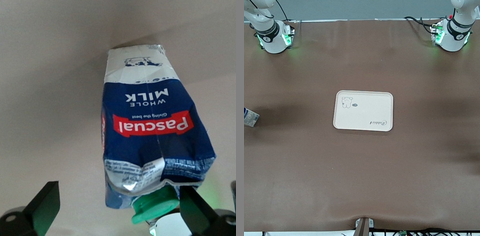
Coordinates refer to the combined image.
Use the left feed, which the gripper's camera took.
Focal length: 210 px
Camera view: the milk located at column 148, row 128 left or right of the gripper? Hmm, right.
